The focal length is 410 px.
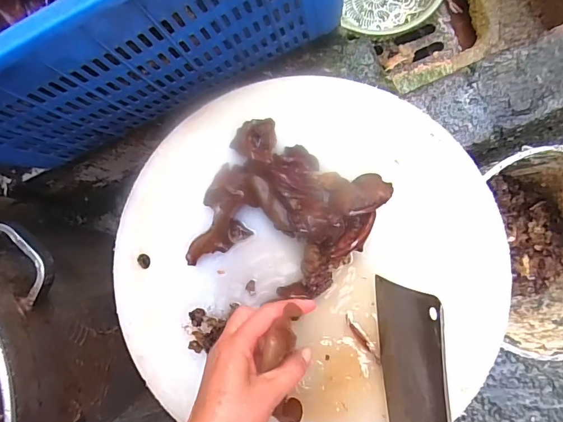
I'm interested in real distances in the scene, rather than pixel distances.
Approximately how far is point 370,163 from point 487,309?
0.18m

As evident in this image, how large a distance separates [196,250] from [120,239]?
93 mm

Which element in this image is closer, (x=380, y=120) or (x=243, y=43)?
(x=380, y=120)

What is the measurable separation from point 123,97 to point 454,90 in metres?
0.46

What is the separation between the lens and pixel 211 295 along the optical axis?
17.98 inches

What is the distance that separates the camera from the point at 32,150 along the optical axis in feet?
1.78

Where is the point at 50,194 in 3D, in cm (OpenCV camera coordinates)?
(-41.3, -3.0, 73.5)

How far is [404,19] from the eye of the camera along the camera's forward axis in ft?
3.37

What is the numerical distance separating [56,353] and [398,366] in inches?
15.52

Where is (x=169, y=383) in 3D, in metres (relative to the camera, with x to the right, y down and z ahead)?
(-0.123, 0.189, 0.449)

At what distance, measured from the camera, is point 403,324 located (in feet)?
1.23

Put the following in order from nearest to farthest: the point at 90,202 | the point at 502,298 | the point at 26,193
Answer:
the point at 502,298, the point at 26,193, the point at 90,202

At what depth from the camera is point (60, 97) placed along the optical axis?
451 millimetres

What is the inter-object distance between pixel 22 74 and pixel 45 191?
0.39m

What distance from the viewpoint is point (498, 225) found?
0.40 meters

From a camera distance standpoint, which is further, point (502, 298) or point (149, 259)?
point (149, 259)

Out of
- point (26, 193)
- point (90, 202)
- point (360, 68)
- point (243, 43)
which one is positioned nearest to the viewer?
point (243, 43)

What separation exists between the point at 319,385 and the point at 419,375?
0.12 m

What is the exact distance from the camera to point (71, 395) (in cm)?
51.1

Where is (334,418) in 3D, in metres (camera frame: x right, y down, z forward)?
(0.055, 0.215, 0.425)

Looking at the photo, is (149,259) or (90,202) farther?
(90,202)

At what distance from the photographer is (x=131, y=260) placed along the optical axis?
47.3cm

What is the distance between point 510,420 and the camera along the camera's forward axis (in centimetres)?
90.0
